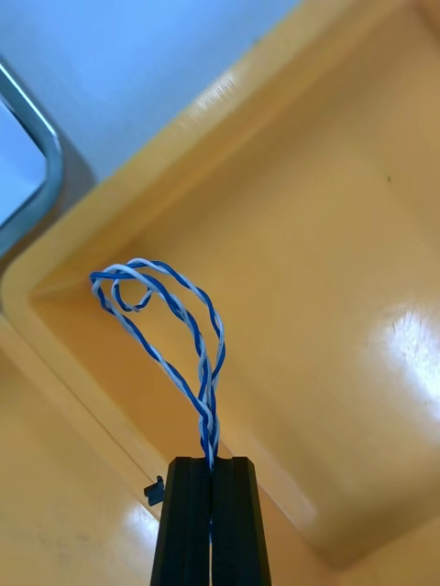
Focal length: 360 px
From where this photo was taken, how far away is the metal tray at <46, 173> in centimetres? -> ~23.5 cm.
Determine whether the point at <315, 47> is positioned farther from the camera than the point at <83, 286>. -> No.
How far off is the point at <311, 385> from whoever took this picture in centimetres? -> ~25.7 cm.
